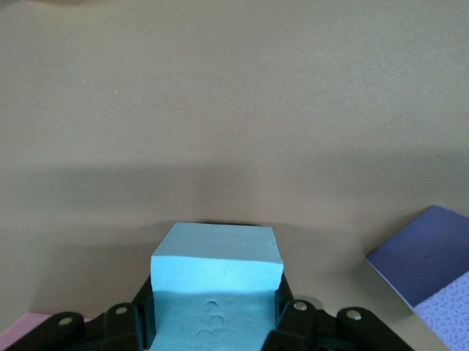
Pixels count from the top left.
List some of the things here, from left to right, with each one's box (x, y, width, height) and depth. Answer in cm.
- purple foam block: [0, 313, 51, 38], 20.8 cm
- purple foam block: [367, 205, 102, 145], 15.9 cm

